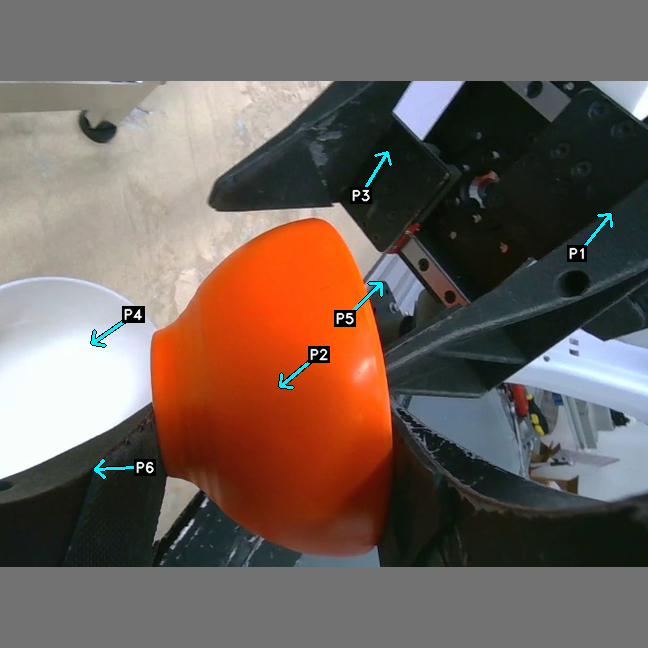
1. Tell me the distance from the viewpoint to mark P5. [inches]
21.0 inches
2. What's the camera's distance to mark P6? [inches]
3.1 inches
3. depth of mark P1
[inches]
5.3 inches
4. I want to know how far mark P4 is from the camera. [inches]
10.3 inches
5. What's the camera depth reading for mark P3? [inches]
7.9 inches
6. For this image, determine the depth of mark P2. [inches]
4.1 inches
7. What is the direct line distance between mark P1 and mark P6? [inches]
6.0 inches
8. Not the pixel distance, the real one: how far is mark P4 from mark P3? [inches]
8.0 inches
